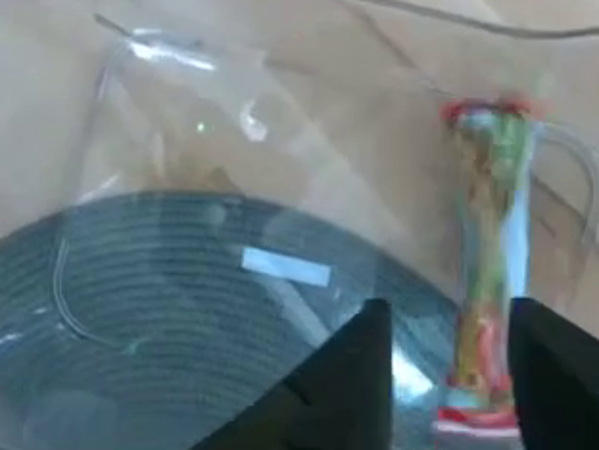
How far is the spot at pixel <250, 25> from where the picture was taken, in millimetres? Answer in a sentence. Looking through the camera, the spot at pixel <250, 25> is about 283 mm away.
Need depth of the spot at pixel <532, 379> from the camera. In millimetres, please. Answer in a sentence. The z-distance from the camera to the spot at pixel <532, 379> is 88 mm.
Give the range difference of the spot at pixel <473, 47> relative to the spot at pixel <555, 352>. In millimetres, please. Answer in a sentence. The depth of the spot at pixel <473, 47> minus the depth of the spot at pixel <555, 352> comes out to 173 mm.
how far the spot at pixel <250, 25> from the spot at pixel <532, 379>
In millimetres, please. Answer in a sentence. The distance of the spot at pixel <250, 25> from the spot at pixel <532, 379> is about 231 mm.
Identify whichever of the spot at pixel <71, 79> and the spot at pixel <475, 110> lies farther from the camera. Answer in a sentence. Of the pair the spot at pixel <71, 79> and the spot at pixel <475, 110>, the one farther out is the spot at pixel <71, 79>.
Checking: how far is the spot at pixel <473, 47> from the spot at pixel <37, 193>, in millimetres? Answer in a sentence. The straight-line distance between the spot at pixel <473, 47> and the spot at pixel <37, 193> is 212 mm.
For this image, determine the depth of the spot at pixel <37, 193>. In millimetres, please. Answer in a sentence. The camera is separated from the spot at pixel <37, 193> by 318 mm.
